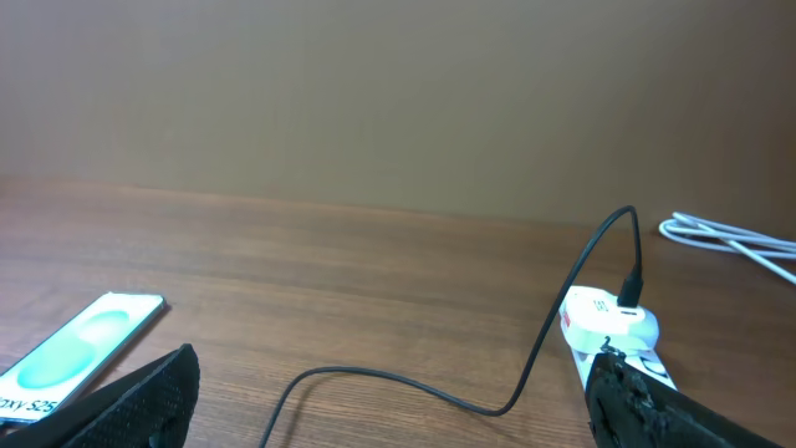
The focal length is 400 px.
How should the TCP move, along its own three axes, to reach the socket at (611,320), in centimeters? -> The gripper should go 17.4 cm to the right, 13.5 cm down and 19.2 cm forward.
